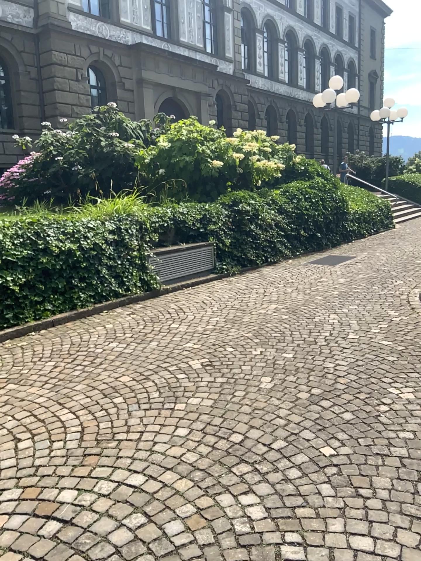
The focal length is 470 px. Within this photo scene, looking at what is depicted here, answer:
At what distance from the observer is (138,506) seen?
2268 mm

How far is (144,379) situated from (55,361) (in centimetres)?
107

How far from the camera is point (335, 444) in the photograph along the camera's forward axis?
2.74 meters

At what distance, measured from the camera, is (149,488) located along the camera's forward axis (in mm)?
2393

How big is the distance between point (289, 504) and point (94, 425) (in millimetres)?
1394

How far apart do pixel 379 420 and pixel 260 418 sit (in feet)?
2.47

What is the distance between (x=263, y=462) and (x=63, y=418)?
4.58 ft

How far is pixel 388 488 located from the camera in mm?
2340

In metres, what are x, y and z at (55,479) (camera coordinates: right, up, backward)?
(-0.82, -1.09, -2.47)

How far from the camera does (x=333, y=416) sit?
10.1 ft

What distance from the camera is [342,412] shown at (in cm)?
312

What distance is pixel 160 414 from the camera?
3.19 meters

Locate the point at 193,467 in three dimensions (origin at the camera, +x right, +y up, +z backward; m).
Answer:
(-0.09, -1.06, -2.58)

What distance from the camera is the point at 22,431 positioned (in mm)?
2975

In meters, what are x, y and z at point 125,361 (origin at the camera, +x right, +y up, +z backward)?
(-0.78, -0.81, -4.31)

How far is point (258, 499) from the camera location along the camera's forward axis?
7.54 feet
